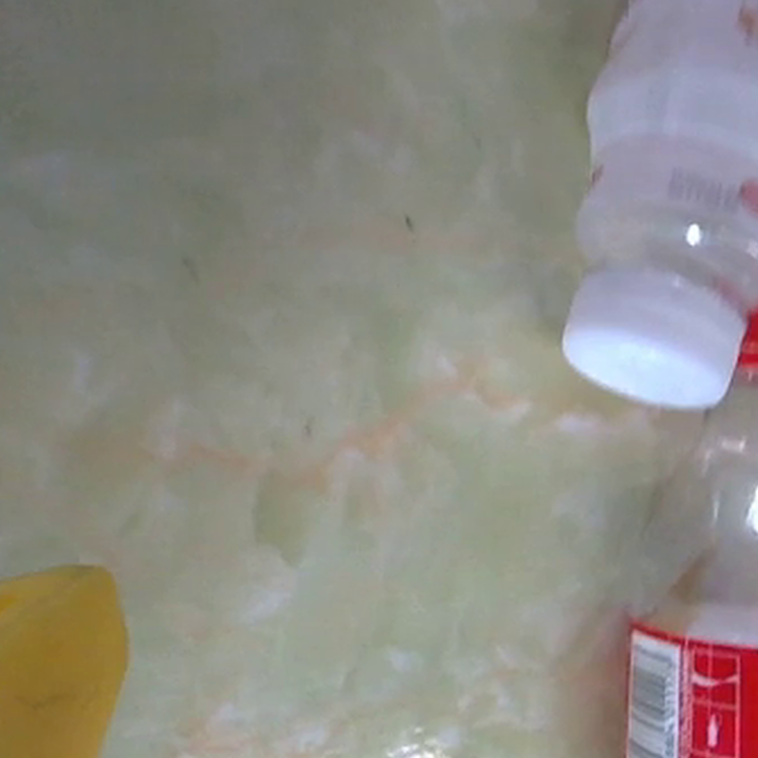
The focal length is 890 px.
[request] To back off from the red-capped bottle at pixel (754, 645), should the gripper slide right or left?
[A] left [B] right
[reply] A
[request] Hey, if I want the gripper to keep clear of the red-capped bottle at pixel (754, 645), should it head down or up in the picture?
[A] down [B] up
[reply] B
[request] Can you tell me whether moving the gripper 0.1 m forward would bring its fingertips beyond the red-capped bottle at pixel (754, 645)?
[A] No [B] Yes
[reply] B
